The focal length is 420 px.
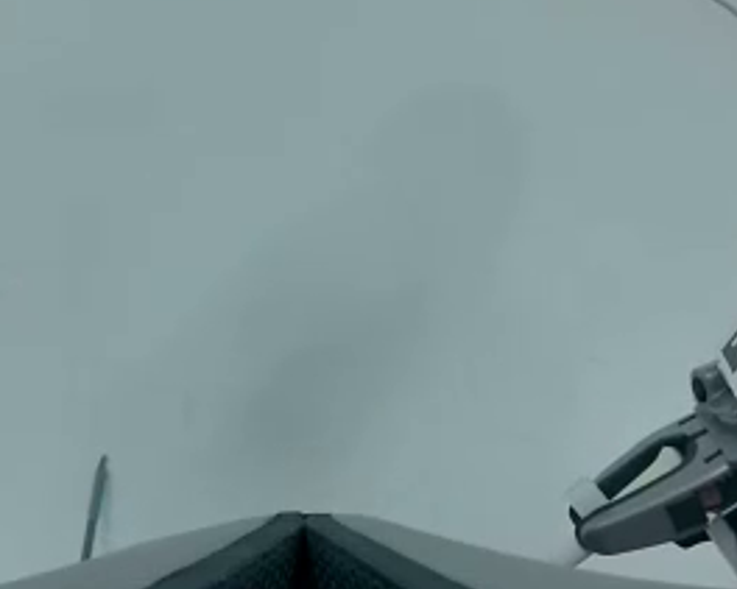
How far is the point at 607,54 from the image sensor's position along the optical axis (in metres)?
0.77

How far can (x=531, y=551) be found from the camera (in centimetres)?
70.7

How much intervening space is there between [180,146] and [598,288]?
778 mm

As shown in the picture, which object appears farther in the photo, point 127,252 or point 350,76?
point 350,76

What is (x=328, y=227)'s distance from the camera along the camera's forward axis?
680mm

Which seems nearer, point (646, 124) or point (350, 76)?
point (350, 76)

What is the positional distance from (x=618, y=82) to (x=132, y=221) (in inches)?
38.02

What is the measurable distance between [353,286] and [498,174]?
1.051 feet

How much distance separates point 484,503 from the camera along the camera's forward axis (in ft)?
2.29

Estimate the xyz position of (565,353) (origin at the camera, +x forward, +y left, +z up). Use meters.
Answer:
(0.727, -0.349, -0.100)

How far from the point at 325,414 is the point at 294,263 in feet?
0.82

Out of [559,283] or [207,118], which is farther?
[559,283]

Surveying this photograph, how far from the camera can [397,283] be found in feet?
2.27

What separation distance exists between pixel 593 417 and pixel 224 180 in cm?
77.3

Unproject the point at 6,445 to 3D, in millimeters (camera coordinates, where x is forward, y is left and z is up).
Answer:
(583, 667, -285)

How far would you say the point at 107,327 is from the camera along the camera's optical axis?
623 millimetres

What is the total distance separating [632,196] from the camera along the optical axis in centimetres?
76.0

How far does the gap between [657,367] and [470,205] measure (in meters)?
0.48

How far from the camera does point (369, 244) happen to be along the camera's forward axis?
688 mm

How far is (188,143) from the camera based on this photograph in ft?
2.15

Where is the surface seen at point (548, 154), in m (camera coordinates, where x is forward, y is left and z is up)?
(0.738, -0.329, 0.251)
